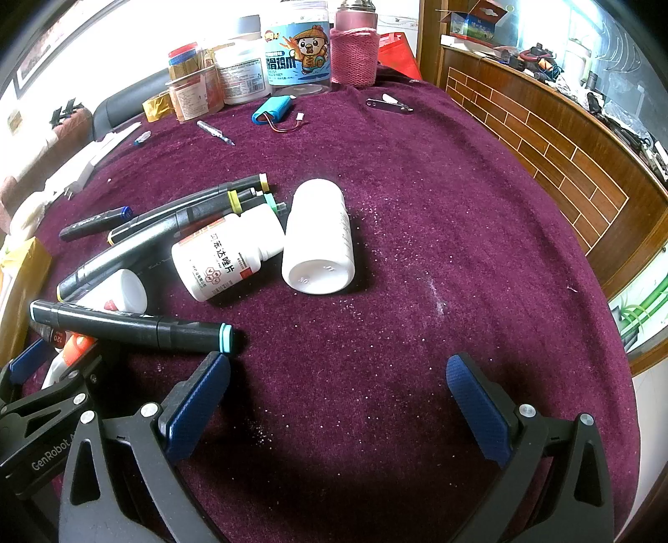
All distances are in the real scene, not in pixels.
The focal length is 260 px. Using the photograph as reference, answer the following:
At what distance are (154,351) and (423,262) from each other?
16.0 centimetres

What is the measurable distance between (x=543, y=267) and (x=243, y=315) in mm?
192

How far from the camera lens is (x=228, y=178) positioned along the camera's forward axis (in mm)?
192

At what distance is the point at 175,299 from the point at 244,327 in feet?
0.17

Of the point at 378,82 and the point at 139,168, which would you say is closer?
the point at 139,168

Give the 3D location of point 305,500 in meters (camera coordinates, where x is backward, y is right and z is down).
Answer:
(-0.077, -0.012, 0.089)

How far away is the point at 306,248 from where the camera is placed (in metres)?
0.11

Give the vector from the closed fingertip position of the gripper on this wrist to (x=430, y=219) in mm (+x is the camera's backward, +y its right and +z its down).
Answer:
(-30, 62, -79)

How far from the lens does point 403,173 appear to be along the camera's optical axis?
187mm

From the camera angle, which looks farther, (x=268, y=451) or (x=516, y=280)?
(x=516, y=280)

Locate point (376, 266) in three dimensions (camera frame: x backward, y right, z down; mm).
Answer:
(-140, 22, -9)

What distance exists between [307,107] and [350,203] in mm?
205

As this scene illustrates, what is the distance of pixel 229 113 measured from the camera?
283 mm

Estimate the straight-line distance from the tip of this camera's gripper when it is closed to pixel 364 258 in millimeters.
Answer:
54

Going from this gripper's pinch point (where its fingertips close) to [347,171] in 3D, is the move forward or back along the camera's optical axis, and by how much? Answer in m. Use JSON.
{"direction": "forward", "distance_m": 0.060}

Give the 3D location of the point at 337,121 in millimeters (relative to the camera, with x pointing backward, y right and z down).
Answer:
(-245, 2, -179)

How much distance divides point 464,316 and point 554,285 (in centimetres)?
8.1

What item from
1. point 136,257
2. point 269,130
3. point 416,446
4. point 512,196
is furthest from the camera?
point 269,130

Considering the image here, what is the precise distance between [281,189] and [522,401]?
0.20 m

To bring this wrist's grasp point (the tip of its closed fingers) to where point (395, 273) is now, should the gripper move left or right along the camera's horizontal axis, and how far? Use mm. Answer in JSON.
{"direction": "right", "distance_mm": 31}

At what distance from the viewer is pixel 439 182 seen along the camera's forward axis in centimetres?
18.1

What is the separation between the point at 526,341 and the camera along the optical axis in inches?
4.34

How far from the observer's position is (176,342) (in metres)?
0.10

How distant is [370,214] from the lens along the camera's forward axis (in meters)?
0.16

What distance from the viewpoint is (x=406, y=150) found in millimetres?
208

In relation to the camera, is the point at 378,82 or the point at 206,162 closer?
the point at 206,162

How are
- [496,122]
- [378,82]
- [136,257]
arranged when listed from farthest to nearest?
[496,122] → [378,82] → [136,257]
